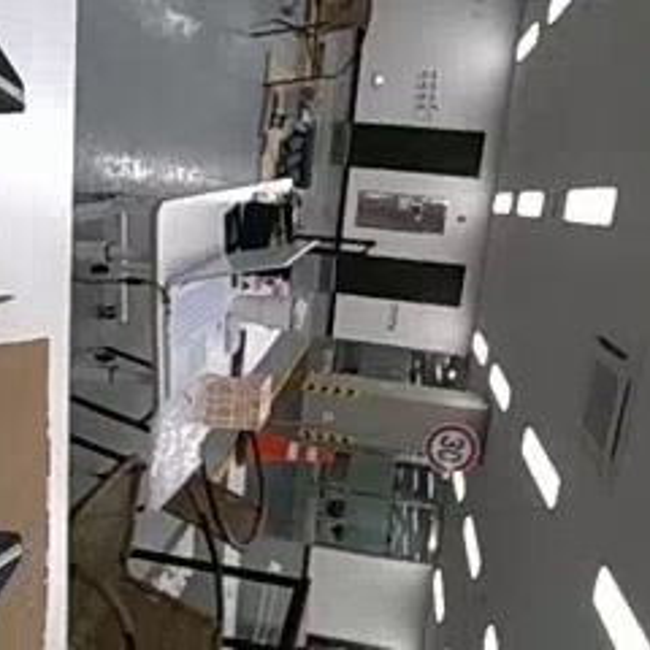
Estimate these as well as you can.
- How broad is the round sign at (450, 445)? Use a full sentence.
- The physical width of the round sign at (450, 445) comes out to 43 centimeters.
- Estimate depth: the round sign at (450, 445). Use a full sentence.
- From the look of it, the round sign at (450, 445) is 493 centimeters from the camera.
